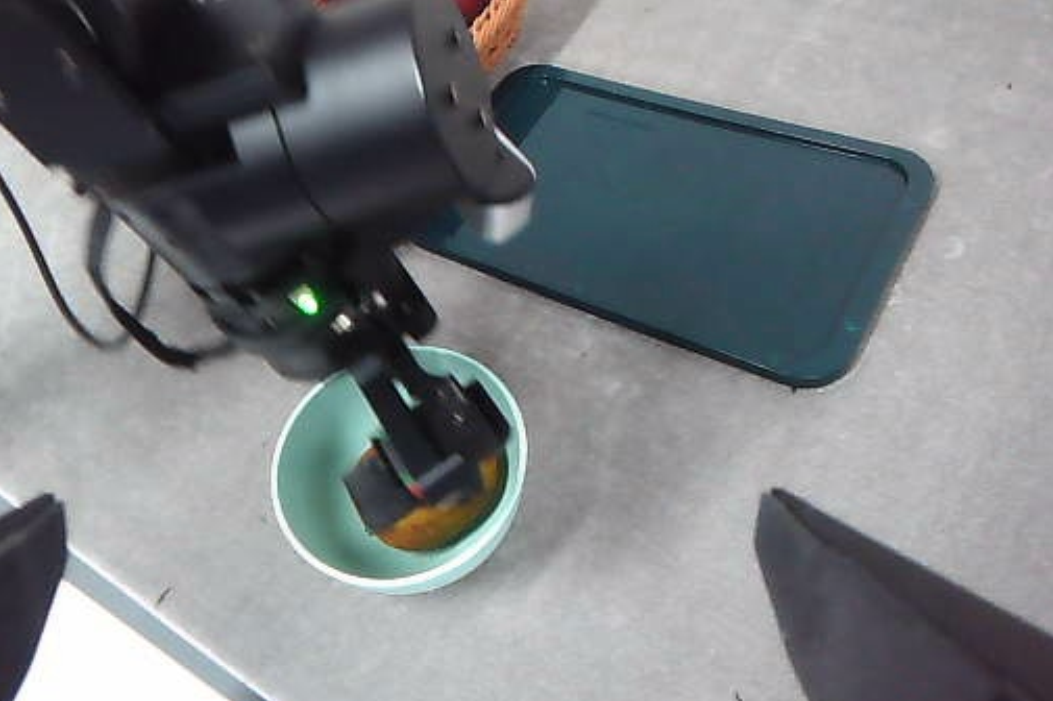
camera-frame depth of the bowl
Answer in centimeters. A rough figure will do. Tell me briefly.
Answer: 45 centimeters from the camera.
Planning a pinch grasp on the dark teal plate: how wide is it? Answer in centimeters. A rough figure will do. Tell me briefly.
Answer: About 22 centimeters across.
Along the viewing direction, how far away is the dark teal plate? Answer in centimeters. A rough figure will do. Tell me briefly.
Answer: About 54 centimeters from the camera.
